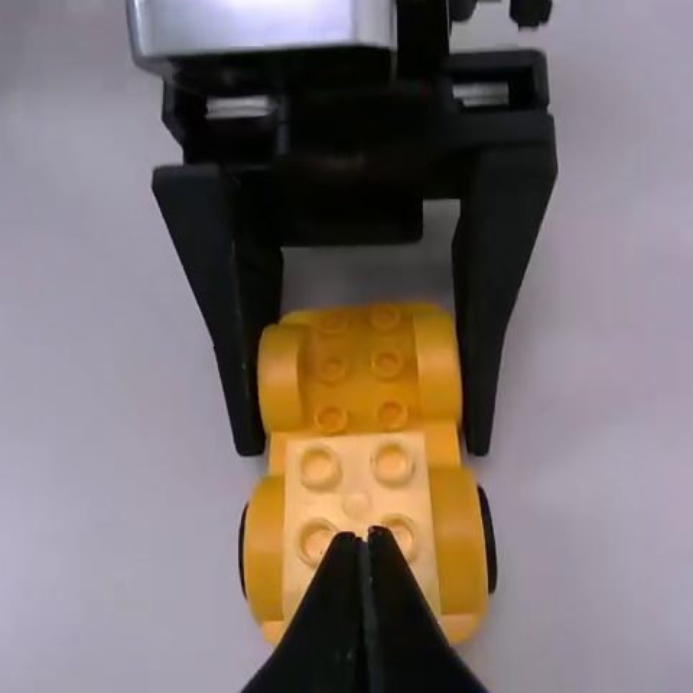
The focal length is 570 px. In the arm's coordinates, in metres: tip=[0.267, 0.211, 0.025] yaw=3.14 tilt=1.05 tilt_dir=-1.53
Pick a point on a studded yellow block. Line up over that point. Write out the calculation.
Studded yellow block: pixel (361, 390)
Going straight down, the gripper lands at: (383, 622)
Offset right in the image: about -0.002 m
Offset up in the image: about 0.052 m
Image right, in the arm's axes = (cos(yaw), sin(yaw)) = (cos(3.14), sin(3.14)) = (-1.000, 0.002)
Image up, in the arm's axes = (-sin(yaw), cos(yaw)) = (-0.002, -1.000)
Move = offset right * image right + offset up * image up = -0.002 * (-1.000, 0.002) + 0.052 * (-0.002, -1.000) = (0.002, -0.052) m
New position = tip + move = (0.267, 0.211) + (0.002, -0.052) = (0.269, 0.159) m
Distance to move = sqrt(0.002^2 + (-0.052)^2) = 0.052 m
Lined up to begin with (within 0.02 m)? 0.052 >= 0.02, so no
